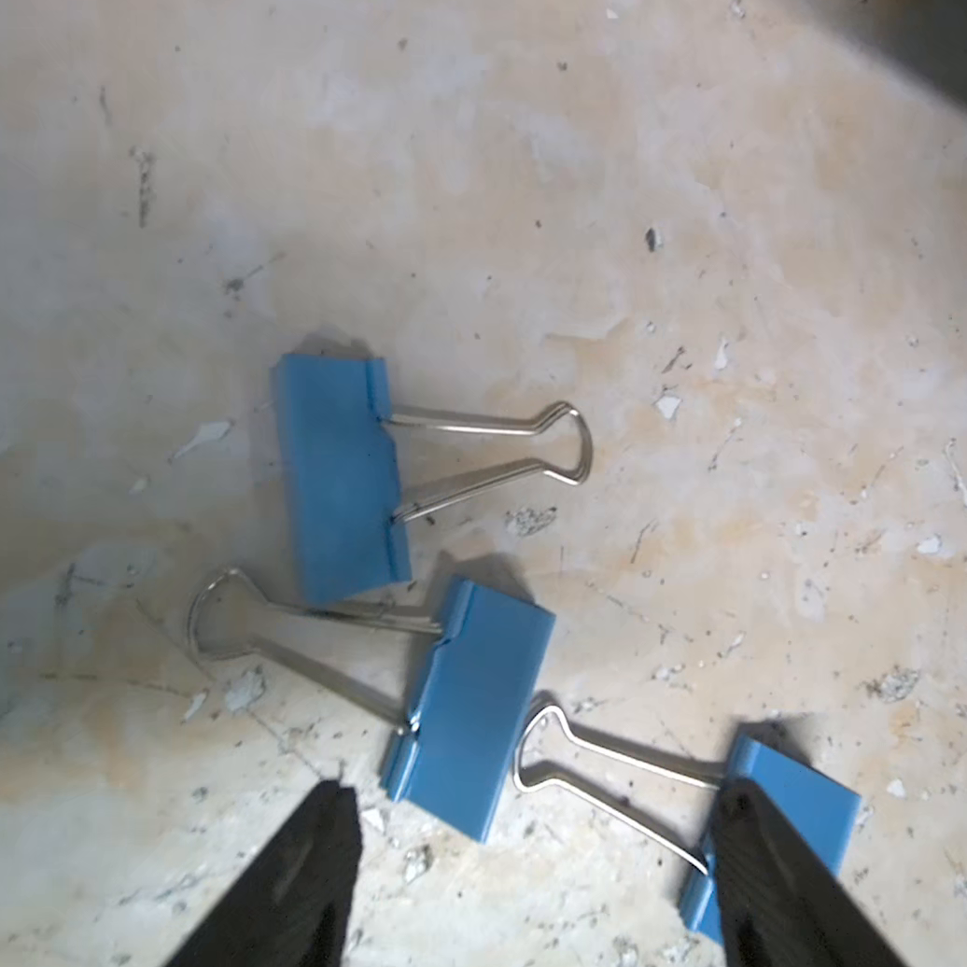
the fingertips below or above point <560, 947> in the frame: above
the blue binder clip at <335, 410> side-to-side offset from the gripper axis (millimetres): 48 left
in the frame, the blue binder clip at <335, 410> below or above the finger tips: above
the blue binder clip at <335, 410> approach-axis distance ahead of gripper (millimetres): 69
